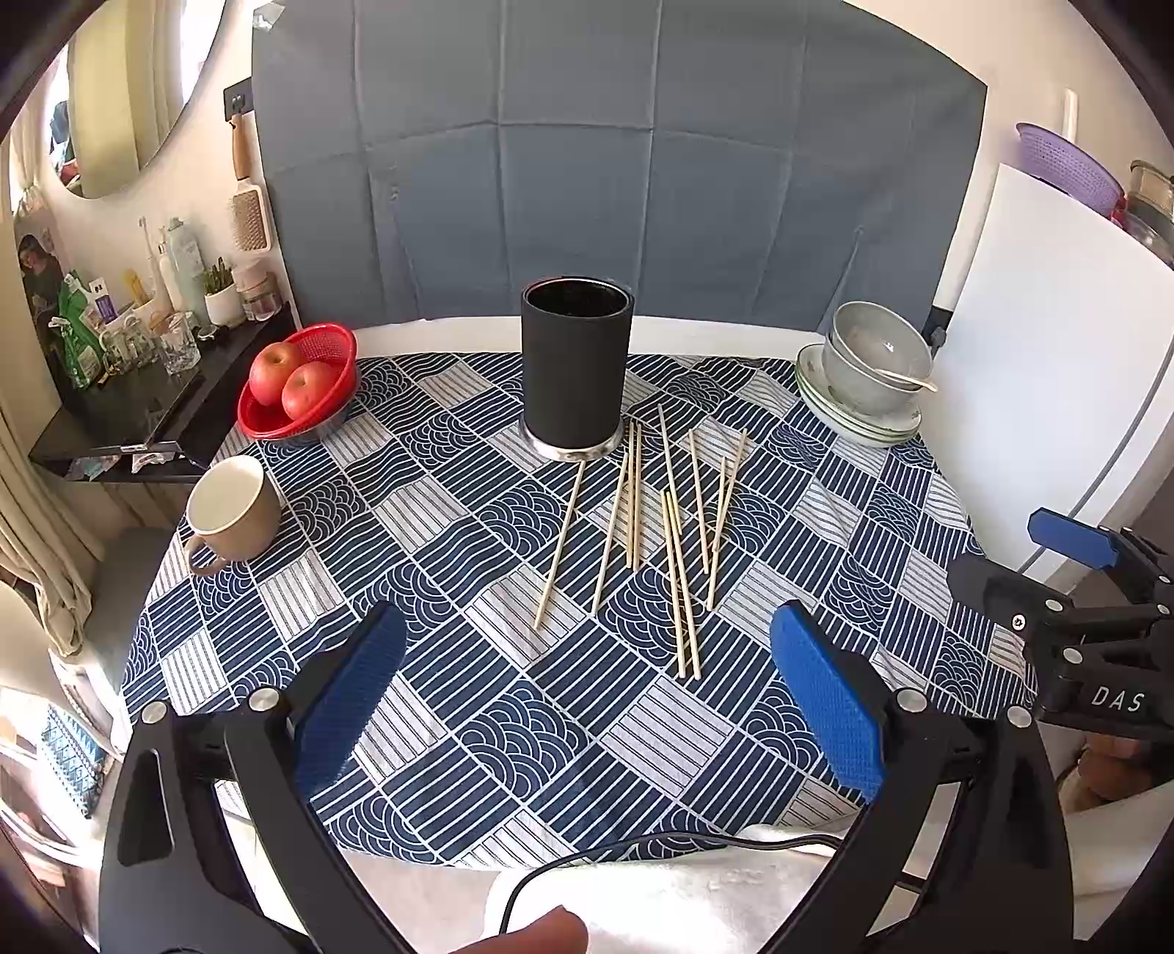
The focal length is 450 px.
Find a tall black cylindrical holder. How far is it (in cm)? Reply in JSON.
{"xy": [577, 323], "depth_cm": 37.3}
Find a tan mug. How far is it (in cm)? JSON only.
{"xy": [221, 511], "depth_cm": 34.8}
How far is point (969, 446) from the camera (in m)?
0.638
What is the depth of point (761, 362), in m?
0.638
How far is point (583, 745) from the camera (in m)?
0.286
